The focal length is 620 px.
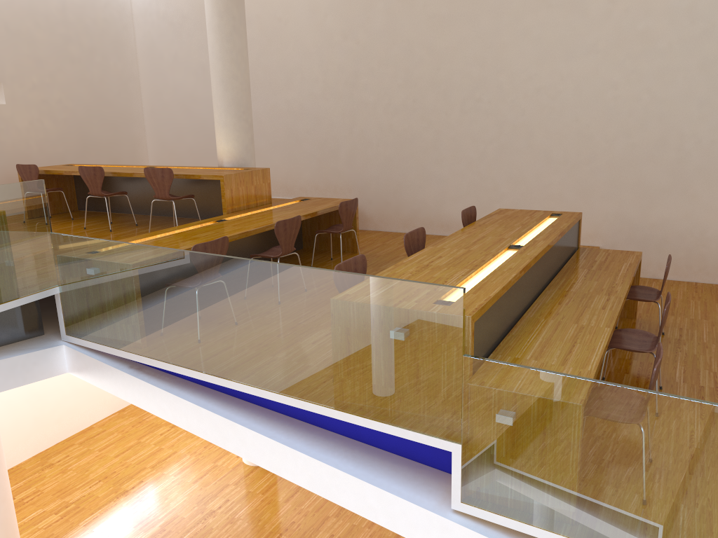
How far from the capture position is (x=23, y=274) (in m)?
4.26

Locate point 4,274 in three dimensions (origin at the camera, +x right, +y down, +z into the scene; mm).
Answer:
(-2352, 40, 4127)

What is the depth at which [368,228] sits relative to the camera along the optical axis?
27.2 feet

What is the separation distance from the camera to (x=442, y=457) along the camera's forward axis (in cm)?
337

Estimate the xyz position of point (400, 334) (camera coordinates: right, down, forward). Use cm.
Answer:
(20, 32, 300)

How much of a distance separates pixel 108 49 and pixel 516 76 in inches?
231

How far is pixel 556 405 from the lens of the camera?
2648 millimetres

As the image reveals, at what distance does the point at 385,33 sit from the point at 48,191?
4420 millimetres

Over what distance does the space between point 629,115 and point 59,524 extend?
7.75 metres

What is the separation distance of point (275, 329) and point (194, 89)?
6.72 meters

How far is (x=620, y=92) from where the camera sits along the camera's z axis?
6.51 meters

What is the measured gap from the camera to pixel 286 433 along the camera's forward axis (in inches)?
144

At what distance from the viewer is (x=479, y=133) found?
731 cm

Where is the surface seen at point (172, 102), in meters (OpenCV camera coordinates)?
(-2.81, -2.51, 9.39)

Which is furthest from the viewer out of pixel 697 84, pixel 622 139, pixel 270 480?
pixel 270 480

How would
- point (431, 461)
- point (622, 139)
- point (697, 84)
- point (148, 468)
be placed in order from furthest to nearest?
point (148, 468), point (622, 139), point (697, 84), point (431, 461)

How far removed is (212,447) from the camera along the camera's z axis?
8.66 m

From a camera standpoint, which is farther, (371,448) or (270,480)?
(270,480)

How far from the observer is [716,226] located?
21.0 feet

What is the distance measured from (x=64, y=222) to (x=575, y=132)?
5.94 meters

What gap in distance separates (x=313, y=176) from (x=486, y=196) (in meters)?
2.43

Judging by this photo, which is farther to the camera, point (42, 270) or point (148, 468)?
point (148, 468)

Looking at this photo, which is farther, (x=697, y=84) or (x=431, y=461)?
(x=697, y=84)
